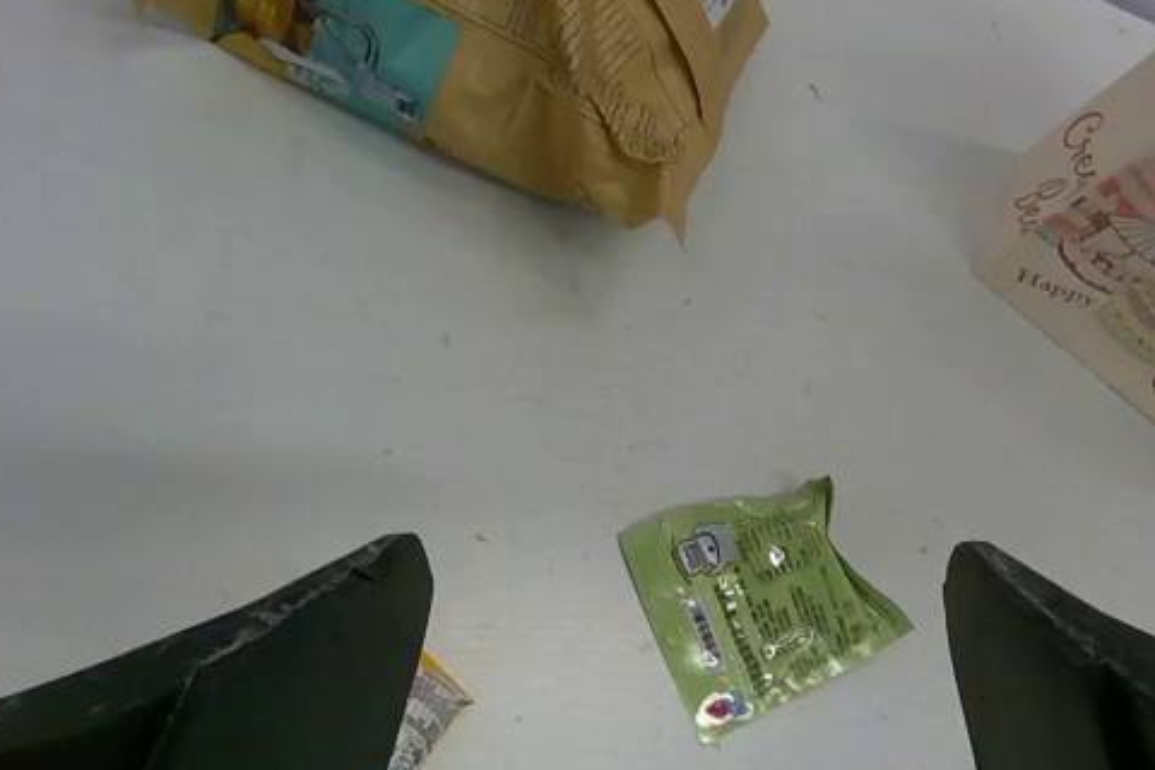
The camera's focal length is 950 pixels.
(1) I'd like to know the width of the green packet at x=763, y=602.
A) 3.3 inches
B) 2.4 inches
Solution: A
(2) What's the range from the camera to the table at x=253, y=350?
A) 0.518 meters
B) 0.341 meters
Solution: B
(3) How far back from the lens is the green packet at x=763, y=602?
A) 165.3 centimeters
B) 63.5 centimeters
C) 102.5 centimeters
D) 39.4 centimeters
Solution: D
